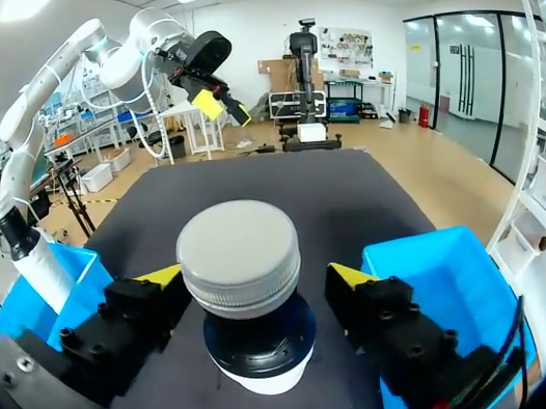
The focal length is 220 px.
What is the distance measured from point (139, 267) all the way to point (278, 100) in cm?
348.2

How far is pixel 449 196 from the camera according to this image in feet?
5.09

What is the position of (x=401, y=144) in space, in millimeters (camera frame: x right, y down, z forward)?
(1738, -778, 2526)

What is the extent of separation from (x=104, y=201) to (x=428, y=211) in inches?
120.75

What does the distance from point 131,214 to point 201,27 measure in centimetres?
419.2

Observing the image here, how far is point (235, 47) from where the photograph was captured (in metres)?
3.17

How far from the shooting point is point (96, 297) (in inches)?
7.85

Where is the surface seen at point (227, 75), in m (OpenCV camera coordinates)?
(-0.822, -2.353, 3.456)

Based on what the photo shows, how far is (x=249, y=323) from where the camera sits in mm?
76

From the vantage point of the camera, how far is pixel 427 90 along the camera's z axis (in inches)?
119.03

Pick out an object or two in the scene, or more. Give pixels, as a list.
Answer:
- grey cap [239, 250]

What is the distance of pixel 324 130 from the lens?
7.457ft

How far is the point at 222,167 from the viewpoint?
1.865 ft

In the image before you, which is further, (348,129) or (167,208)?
(348,129)

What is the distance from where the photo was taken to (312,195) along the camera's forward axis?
1.430ft

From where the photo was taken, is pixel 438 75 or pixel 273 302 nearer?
pixel 273 302

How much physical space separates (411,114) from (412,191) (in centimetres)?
289.4

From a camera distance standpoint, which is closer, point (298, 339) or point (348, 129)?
point (298, 339)
